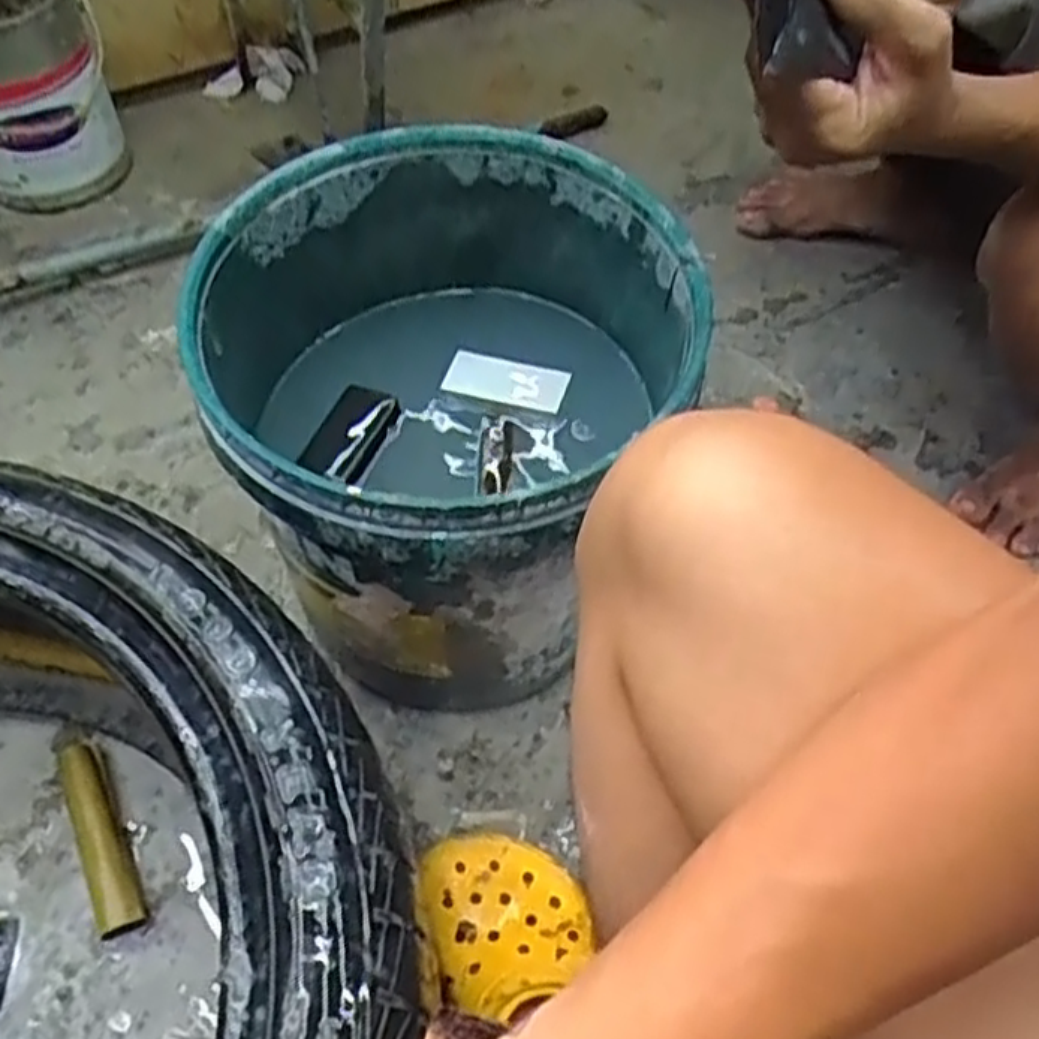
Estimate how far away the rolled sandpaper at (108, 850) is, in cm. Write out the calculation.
Opposite edges: (74, 738), (125, 931)
Actual size: about 14.2 cm
Size in the image = sqrt((125 - 74)^2 + (931 - 738)^2) = 200 px
Focal length: about 1000 px
Depth = focal length * actual size / size in the image = 1000 * 14.2 / 200 = 71.0 cm
